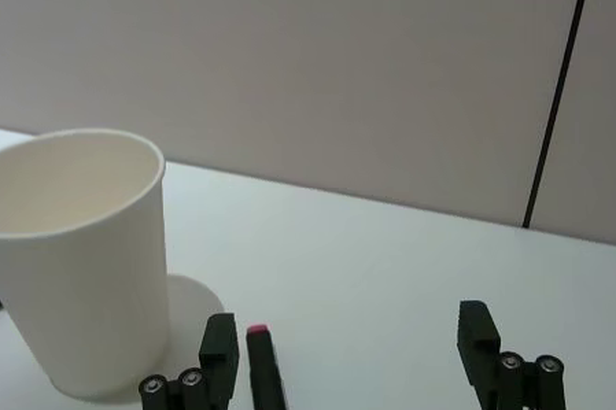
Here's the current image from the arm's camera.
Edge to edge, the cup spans 7.8 centimetres.
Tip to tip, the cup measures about 13.0 centimetres.
